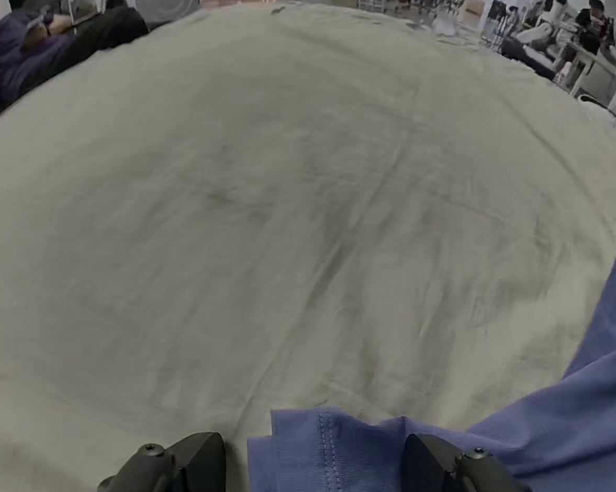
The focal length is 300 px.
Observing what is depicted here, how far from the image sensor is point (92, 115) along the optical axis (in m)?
0.244

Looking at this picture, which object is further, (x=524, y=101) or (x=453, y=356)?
(x=524, y=101)

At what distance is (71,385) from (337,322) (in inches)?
4.68

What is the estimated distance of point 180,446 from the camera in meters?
0.077

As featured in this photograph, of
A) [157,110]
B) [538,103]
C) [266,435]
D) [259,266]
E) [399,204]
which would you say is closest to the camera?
[266,435]

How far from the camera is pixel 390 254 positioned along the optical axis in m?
0.138

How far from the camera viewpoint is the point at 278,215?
15.0cm

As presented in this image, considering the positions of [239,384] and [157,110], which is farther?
[157,110]

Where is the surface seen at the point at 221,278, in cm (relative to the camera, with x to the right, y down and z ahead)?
(-3.8, 1.4, 12.6)

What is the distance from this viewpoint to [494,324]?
0.117m

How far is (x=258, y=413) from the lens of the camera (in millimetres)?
91

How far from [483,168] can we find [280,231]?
0.163m

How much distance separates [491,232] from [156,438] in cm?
19.5

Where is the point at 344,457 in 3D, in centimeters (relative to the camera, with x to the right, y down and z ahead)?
(1.3, 7.3, 8.5)

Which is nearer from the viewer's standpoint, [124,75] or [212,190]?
[212,190]

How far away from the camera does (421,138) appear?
0.695 ft

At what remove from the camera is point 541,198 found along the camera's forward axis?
0.611 feet

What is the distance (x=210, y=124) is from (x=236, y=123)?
0.064ft

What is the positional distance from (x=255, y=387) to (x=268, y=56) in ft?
1.184

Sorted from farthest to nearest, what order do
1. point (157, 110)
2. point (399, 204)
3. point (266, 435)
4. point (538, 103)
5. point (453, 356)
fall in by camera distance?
point (538, 103) > point (157, 110) > point (399, 204) > point (453, 356) > point (266, 435)

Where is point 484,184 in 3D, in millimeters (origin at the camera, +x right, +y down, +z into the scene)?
(122, -48, 184)

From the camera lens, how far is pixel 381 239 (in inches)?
5.67

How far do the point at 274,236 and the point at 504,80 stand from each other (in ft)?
1.730
